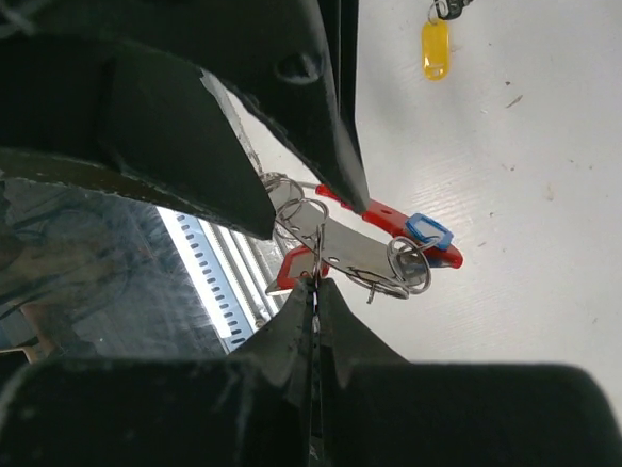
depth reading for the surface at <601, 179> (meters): 0.34
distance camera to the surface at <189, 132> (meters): 0.12
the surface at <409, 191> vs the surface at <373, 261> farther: surface at <409, 191>
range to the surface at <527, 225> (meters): 0.37
